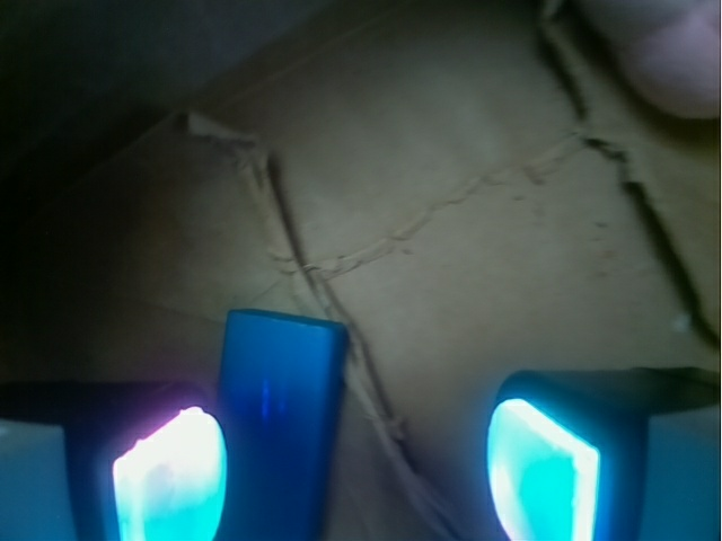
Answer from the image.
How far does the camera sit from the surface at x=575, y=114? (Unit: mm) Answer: 109 millimetres
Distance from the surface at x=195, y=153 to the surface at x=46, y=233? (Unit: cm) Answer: 6 centimetres
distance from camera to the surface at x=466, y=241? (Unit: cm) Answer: 11 centimetres
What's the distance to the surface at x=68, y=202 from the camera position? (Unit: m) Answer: 0.13 metres
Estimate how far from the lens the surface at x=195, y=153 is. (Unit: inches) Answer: 5 inches
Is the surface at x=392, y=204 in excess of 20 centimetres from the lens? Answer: nope
